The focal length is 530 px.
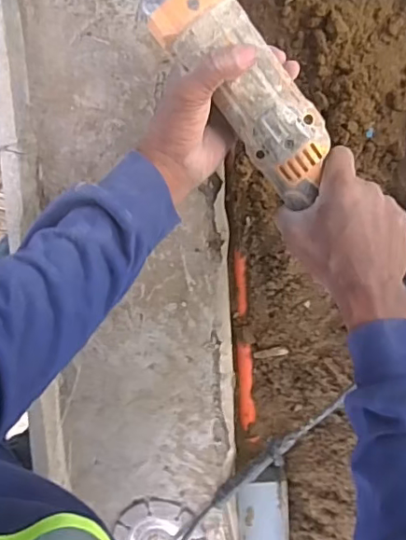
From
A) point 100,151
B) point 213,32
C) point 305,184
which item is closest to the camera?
point 213,32

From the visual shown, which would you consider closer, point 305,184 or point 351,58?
point 305,184

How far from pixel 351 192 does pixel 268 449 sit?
0.947ft

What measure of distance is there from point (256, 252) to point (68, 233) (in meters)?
0.26

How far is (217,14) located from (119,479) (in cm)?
46.9

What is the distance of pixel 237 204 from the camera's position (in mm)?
588

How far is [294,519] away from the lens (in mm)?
686

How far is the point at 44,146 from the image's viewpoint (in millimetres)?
522

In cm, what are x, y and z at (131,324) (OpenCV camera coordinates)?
(-7.3, 5.4, 55.1)

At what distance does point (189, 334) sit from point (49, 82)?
0.944 ft

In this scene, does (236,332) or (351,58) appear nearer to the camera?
(351,58)

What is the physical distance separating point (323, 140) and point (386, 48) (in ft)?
0.61

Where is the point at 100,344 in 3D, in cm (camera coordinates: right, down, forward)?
(-10.5, 7.5, 55.7)

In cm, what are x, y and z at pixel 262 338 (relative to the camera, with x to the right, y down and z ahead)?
(6.9, 7.6, 62.0)

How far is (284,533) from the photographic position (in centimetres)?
61.8

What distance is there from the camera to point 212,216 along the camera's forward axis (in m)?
0.52

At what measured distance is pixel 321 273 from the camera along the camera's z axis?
1.408 feet

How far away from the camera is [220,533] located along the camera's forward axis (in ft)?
1.92

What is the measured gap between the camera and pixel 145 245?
41.9 centimetres

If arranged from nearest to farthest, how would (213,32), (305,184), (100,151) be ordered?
(213,32), (305,184), (100,151)

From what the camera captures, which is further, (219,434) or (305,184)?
(219,434)

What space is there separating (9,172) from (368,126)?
36.3 cm

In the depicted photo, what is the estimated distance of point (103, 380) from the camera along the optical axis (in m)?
0.56
